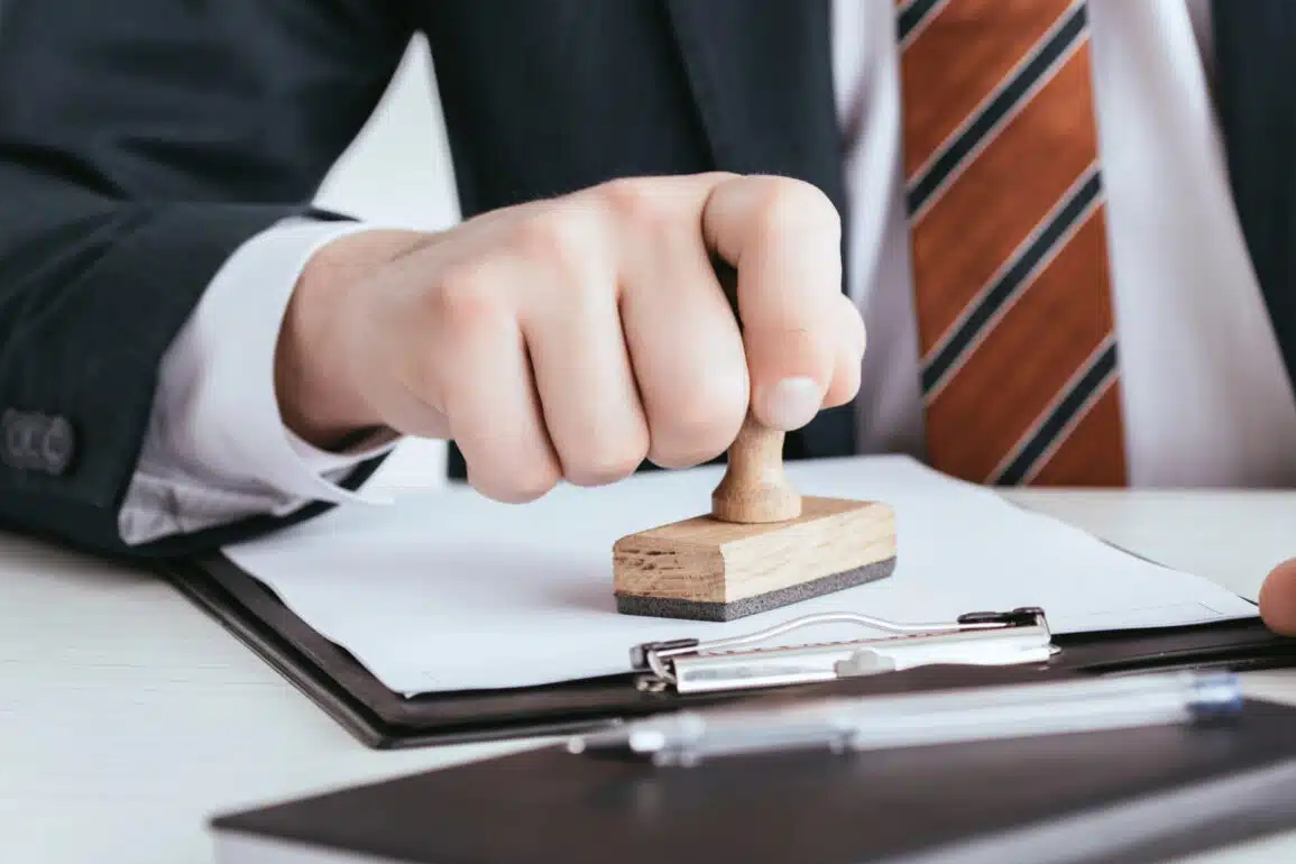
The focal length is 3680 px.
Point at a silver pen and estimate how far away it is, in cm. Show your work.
Position in the image: (922, 716)
Edges: (569, 743), (1240, 692)
Apparent size = √((1240 - 569)² + (743 - 692)²) = 673 px
True size ≈ 12.5 cm
Depth = focal length × true size / apparent size = 3680 × 12.5 / 673 = 68.4 cm
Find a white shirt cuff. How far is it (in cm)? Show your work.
Position in the image: (236, 405)
Edges: (201, 530), (286, 221)
Apparent size = √((286 - 201)² + (530 - 221)²) = 320 px
True size ≈ 8.5 cm
Depth = focal length × true size / apparent size = 3680 × 8.5 / 320 = 97.8 cm
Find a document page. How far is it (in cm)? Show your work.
Position in the image: (563, 594)
Edges: (233, 559), (1253, 607)
Apparent size = √((1253 - 233)² + (607 - 559)²) = 1021 px
True size ≈ 24.6 cm
Depth = focal length × true size / apparent size = 3680 × 24.6 / 1021 = 88.7 cm
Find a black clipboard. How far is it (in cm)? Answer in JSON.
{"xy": [614, 692], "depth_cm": 77.0}
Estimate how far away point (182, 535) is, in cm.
95.6
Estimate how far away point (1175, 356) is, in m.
1.20
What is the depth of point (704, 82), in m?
1.20
